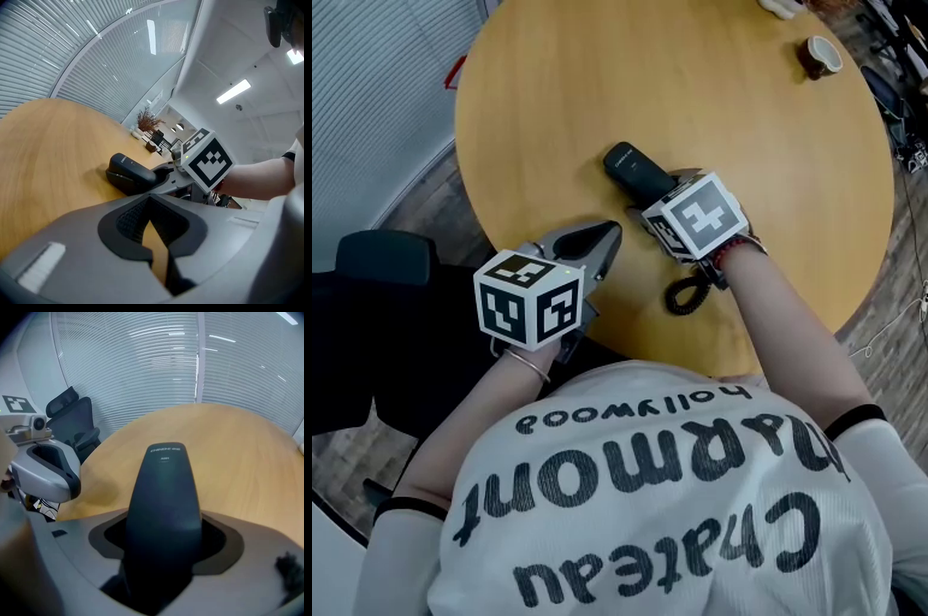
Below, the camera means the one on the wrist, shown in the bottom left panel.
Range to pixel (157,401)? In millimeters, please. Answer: 533 millimetres
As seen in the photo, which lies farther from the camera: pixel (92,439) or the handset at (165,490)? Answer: pixel (92,439)
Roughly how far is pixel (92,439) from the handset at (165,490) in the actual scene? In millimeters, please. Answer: 371 millimetres
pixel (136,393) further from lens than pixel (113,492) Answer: yes
